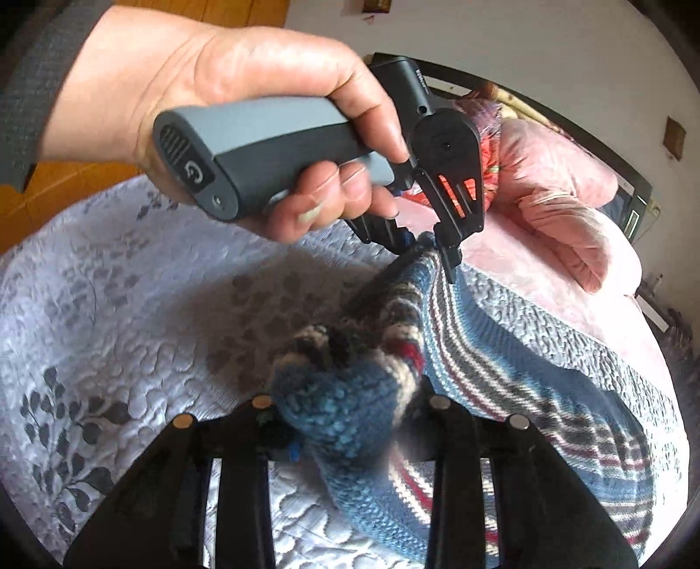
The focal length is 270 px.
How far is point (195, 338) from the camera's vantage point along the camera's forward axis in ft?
0.697

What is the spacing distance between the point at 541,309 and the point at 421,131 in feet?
1.248

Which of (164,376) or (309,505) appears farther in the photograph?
(164,376)

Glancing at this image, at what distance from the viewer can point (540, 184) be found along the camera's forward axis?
65.9cm

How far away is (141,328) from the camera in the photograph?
7.84 inches

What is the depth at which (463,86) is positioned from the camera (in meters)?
1.127

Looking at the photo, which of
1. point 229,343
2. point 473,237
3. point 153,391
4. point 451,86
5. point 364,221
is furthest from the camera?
point 451,86

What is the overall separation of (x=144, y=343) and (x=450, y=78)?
1768 millimetres

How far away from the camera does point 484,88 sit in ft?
2.242

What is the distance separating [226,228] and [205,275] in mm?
107

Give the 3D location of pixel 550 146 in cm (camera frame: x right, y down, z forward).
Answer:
(66.4, -47.2, 61.8)

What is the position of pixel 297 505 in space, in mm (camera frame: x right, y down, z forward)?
(-35, 142, 131)

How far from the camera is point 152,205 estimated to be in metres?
0.369

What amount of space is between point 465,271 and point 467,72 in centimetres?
146.9

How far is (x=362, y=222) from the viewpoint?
12.38 inches

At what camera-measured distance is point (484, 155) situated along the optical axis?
698 millimetres

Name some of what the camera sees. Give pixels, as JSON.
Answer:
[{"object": "grey quilted bedspread", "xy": [109, 306]}, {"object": "striped knitted garment", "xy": [502, 376]}]

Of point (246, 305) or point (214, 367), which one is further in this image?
point (246, 305)
